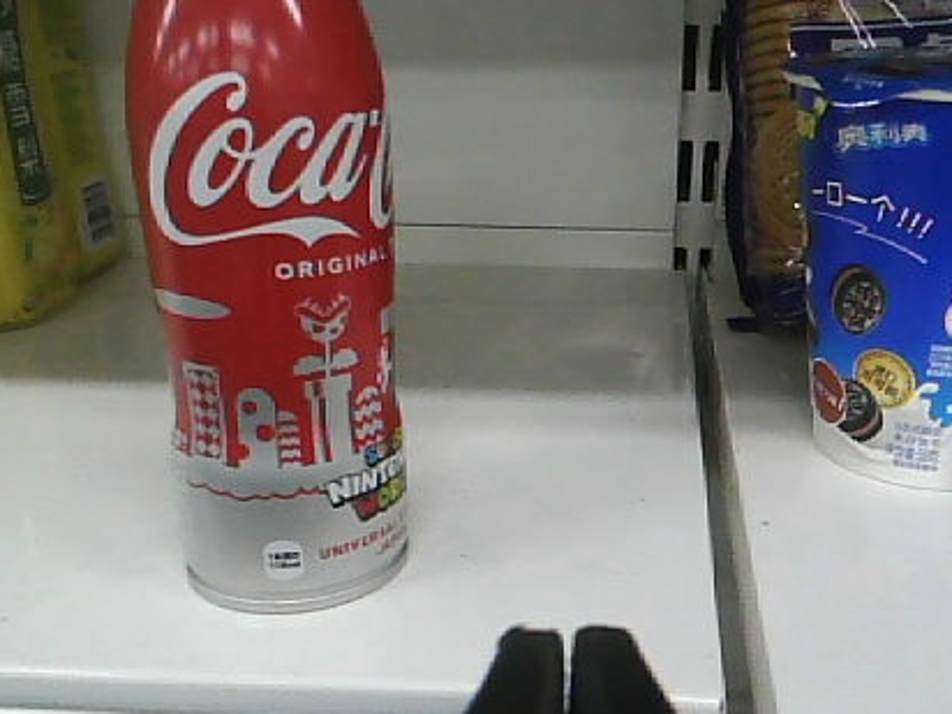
If the robot turned its wrist camera as little as possible so that the coke ended up dead centre, would it turn left or right?
Left.

Which side edge of the image, left or right, would the coke reach if pushed sideways along the longest route out?
Right.

